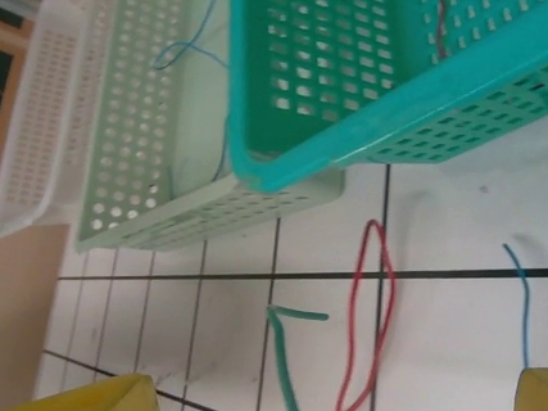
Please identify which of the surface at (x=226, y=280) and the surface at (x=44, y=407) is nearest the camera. The surface at (x=44, y=407).
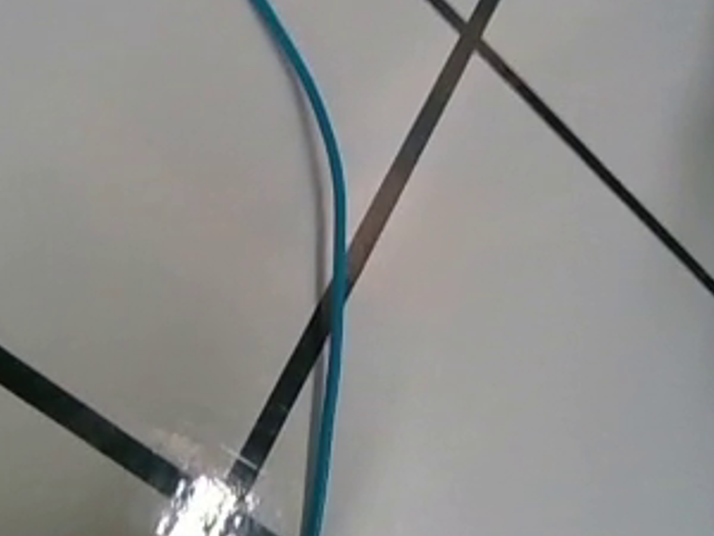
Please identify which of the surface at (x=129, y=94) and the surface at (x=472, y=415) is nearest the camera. The surface at (x=129, y=94).
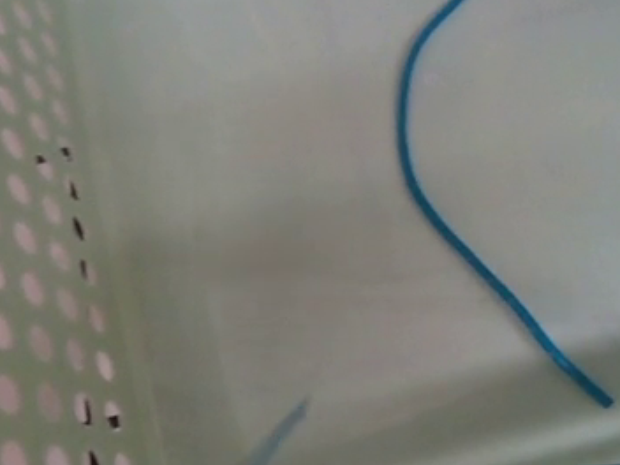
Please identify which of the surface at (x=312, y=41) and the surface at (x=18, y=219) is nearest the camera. The surface at (x=18, y=219).
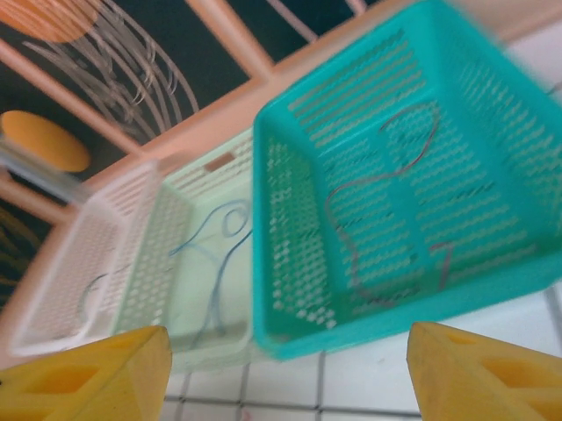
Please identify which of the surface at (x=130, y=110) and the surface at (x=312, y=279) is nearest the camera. The surface at (x=312, y=279).
